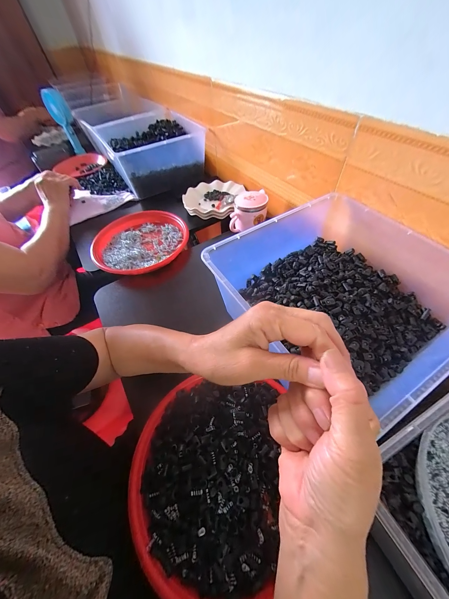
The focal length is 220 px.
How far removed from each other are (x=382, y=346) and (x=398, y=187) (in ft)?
0.808

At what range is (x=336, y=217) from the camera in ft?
1.410

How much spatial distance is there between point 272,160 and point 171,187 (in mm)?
384

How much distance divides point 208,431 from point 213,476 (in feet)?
0.154

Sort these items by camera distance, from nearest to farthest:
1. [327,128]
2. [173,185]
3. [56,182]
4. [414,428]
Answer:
1. [414,428]
2. [327,128]
3. [56,182]
4. [173,185]

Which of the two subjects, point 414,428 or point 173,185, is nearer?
point 414,428

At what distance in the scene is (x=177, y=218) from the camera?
0.601m

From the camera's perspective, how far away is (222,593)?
216mm

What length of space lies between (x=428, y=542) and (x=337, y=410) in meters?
0.240

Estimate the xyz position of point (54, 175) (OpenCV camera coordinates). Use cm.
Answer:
(-50.4, -36.8, 64.5)

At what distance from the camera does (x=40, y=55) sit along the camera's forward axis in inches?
55.09

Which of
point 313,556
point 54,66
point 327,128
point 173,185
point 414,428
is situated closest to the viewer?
point 313,556

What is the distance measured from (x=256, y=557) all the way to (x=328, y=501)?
0.641 ft

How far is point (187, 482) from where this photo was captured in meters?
0.264

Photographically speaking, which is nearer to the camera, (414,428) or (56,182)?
(414,428)

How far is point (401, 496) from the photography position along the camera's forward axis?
9.18 inches

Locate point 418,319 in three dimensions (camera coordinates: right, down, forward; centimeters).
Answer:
(30.7, 3.2, 34.4)

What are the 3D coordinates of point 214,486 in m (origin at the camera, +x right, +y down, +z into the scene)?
(-0.012, 0.220, 0.256)

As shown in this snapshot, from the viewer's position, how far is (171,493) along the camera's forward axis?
0.858 ft

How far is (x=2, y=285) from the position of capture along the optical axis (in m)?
0.506

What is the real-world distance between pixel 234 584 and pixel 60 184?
0.894 metres

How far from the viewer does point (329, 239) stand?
17.96 inches

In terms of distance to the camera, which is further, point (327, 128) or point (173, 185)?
point (173, 185)
